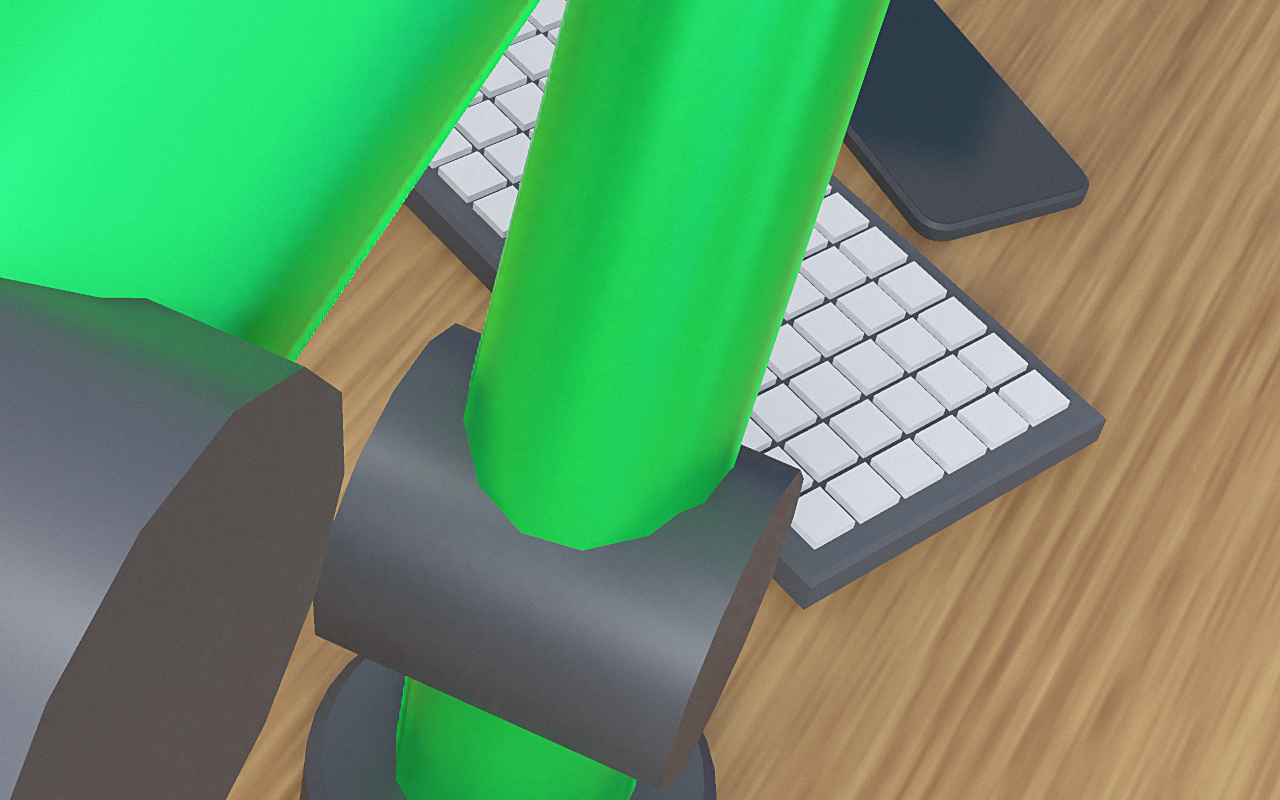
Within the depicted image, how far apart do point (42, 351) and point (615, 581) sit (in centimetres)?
31.5

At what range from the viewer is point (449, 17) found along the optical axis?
12.14 inches

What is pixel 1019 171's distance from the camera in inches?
35.91

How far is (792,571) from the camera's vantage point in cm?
76.4

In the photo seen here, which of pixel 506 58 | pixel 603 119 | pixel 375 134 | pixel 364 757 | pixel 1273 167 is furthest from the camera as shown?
pixel 1273 167

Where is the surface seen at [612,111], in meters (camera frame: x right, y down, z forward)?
(-0.005, -0.057, 0.516)

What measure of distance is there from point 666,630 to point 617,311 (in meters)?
0.076

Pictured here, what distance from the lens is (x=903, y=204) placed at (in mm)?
893

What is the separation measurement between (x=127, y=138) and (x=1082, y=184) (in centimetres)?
66.8

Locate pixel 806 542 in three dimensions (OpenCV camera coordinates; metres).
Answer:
(0.049, 0.042, 0.769)

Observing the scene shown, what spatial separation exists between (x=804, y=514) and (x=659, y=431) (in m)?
0.224

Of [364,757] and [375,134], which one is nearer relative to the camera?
[375,134]

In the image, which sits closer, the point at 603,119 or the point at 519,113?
the point at 603,119

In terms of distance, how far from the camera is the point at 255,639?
0.303 metres

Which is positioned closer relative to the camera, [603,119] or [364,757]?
[603,119]

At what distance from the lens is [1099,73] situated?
97.2 centimetres

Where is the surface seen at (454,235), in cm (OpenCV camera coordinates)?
(-6.0, -5.3, 84.0)

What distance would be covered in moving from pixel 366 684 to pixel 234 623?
0.394m

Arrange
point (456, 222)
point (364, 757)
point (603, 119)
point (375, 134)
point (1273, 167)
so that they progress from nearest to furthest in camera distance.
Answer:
point (375, 134) → point (603, 119) → point (364, 757) → point (456, 222) → point (1273, 167)

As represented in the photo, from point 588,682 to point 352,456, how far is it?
0.224 meters

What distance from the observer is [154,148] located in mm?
282

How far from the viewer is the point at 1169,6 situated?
3.309ft

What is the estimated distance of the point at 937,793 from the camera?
73.2 cm
